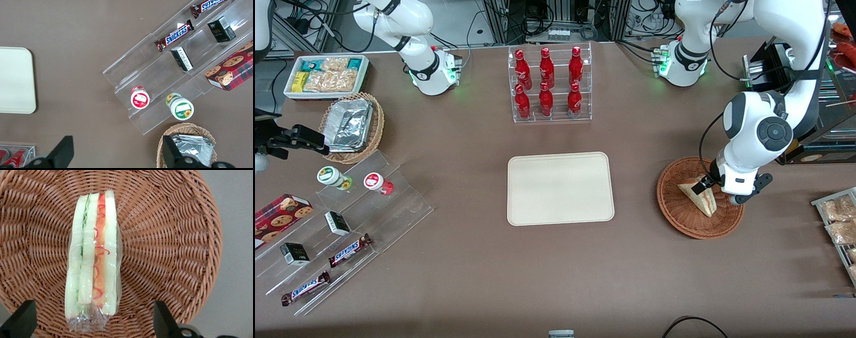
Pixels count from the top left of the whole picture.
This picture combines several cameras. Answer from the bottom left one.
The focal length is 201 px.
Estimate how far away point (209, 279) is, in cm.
23.8
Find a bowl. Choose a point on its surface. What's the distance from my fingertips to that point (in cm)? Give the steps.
Where the fingertips would meet: at (96, 303), depth ≈ 16.3 cm
Bowl: at (172, 216), depth ≈ 27.2 cm
Ahead = object depth - fingertip depth = 27.2 - 16.3 = 10.9 cm
Right of the fingertips ≈ 9.5 cm
Down from the fingertips ≈ -8.4 cm
Straight-line distance = sqrt(ahead^2 + right^2 + down^2) = sqrt(10.9^2 + 9.5^2 + (-8.4)^2) = 16.7 cm
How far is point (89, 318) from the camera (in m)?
0.178
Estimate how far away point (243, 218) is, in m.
0.280
